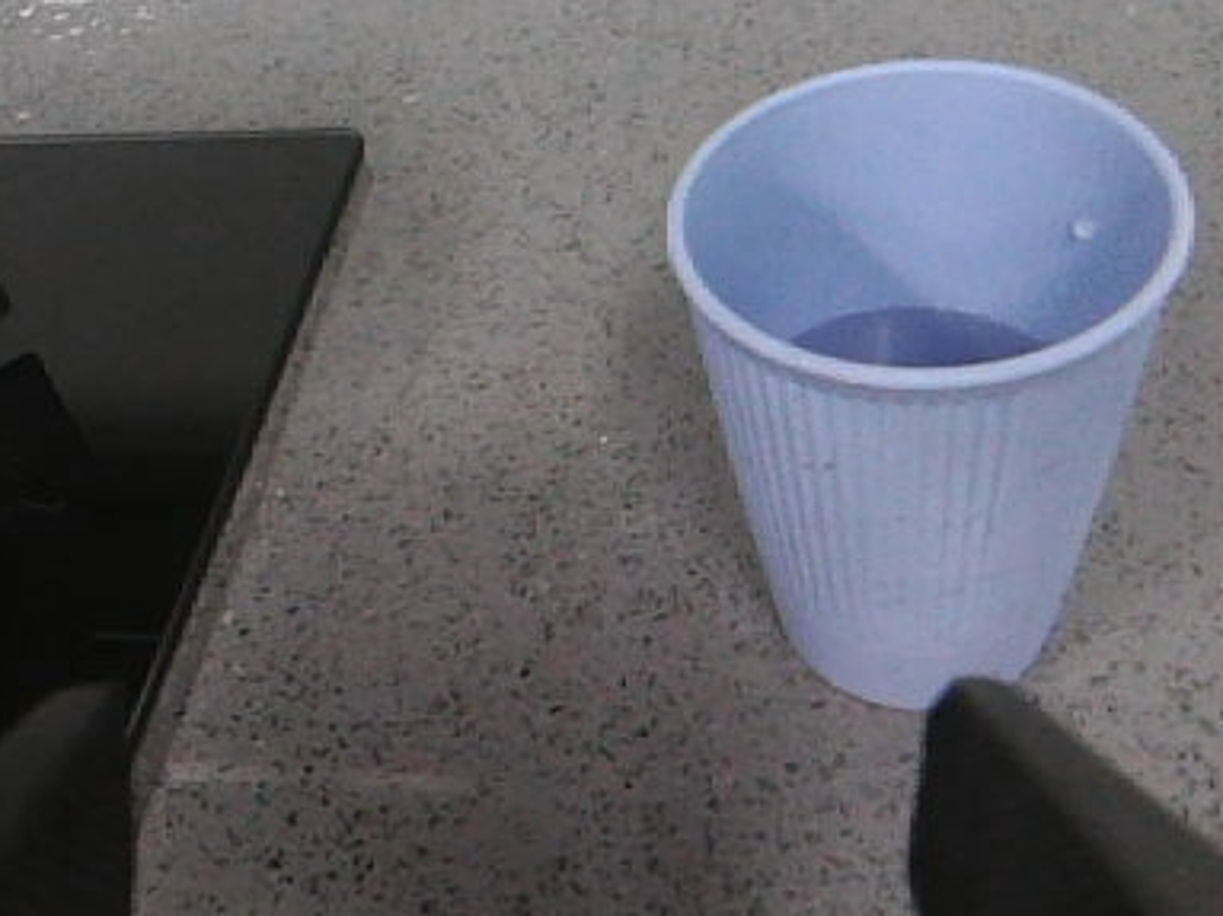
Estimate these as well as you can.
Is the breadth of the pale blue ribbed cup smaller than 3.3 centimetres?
no
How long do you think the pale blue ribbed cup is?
about 11.1 centimetres
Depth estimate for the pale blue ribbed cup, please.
about 22.9 centimetres
